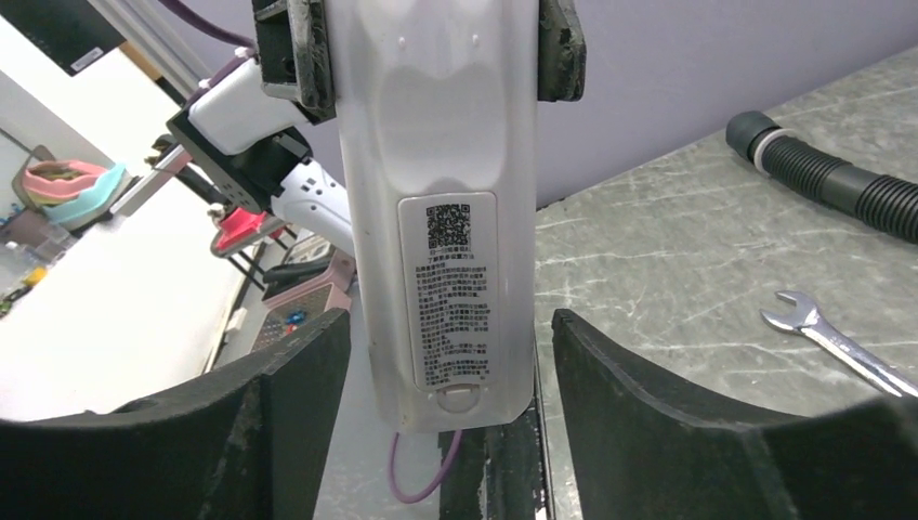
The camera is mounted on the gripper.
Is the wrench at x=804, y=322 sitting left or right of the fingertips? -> right
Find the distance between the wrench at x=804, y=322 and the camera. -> 42.6 centimeters
